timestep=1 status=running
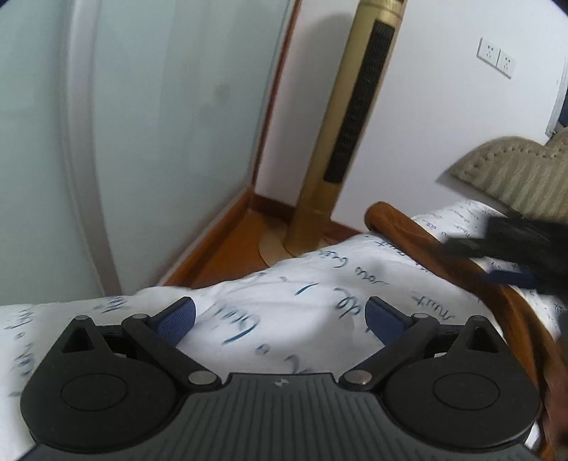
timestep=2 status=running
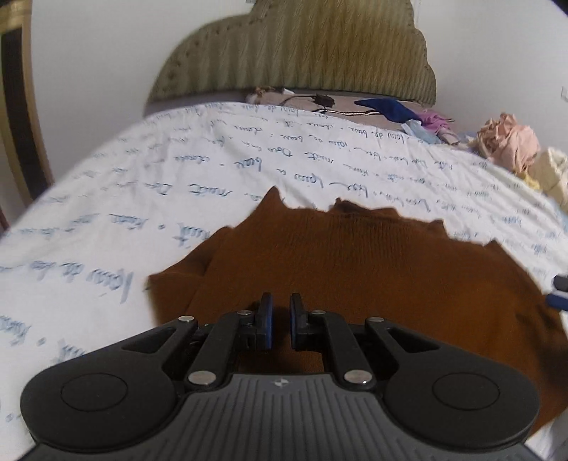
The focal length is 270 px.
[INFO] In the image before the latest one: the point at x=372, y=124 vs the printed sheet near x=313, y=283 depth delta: 69 cm
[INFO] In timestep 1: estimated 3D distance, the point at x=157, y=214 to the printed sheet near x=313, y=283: 44 cm
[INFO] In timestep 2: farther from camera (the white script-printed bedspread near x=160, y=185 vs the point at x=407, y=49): The point at x=407, y=49
